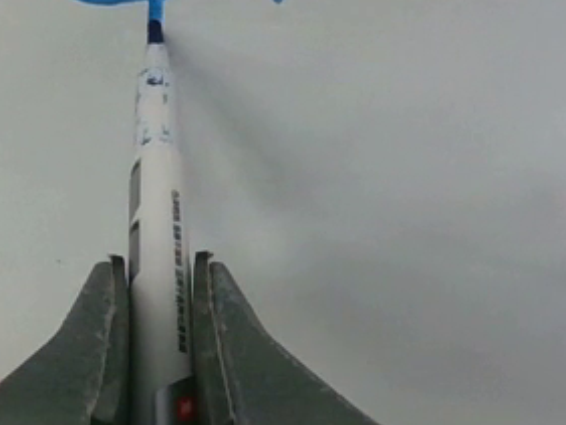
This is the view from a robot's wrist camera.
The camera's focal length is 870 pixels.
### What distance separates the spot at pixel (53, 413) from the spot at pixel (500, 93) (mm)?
Estimated: 109 mm.

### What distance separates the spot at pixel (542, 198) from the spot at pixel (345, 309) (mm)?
Estimated: 50 mm.

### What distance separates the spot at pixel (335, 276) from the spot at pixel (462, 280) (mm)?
Estimated: 27 mm.

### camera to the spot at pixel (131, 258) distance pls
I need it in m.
0.140 m from the camera.

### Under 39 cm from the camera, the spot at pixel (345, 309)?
yes

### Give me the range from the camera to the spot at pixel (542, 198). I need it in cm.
About 17.2 cm from the camera.

